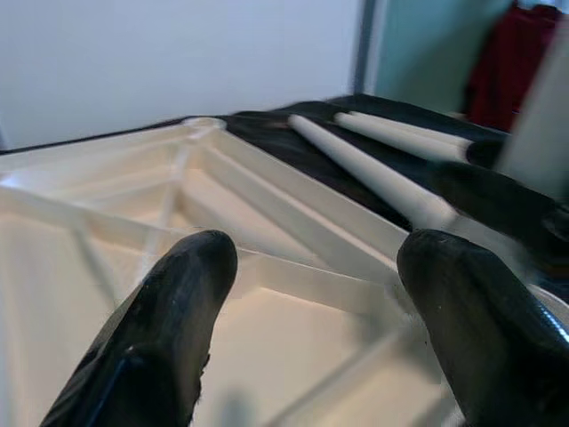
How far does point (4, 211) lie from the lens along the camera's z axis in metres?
0.339

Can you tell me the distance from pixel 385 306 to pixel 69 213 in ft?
0.941

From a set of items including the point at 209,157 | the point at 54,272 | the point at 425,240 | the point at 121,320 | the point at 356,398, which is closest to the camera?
the point at 121,320

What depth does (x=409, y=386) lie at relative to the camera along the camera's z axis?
0.194m

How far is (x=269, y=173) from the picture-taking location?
420 millimetres

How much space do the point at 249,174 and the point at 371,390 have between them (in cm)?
29.2

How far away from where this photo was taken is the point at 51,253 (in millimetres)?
300

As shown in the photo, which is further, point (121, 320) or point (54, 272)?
point (54, 272)

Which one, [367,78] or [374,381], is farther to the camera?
[367,78]

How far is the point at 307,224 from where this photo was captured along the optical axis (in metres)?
0.347

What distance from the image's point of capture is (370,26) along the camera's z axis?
0.945 meters

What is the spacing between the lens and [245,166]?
0.452 m

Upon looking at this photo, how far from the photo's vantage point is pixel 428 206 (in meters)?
0.338

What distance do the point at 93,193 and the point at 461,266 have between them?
402mm

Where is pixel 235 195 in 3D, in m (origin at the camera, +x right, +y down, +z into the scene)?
(-0.057, -0.018, 0.401)

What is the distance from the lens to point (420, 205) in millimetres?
344

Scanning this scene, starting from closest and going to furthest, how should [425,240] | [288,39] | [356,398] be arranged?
[425,240] < [356,398] < [288,39]

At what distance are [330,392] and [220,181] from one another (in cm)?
29.1

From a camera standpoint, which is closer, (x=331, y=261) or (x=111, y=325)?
(x=111, y=325)

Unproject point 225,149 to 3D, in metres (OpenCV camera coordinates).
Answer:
(-0.083, -0.084, 0.485)

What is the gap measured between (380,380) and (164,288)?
0.168 metres

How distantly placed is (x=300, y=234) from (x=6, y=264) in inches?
9.60

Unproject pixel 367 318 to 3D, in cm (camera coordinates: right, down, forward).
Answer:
(5.6, 7.4, 24.9)
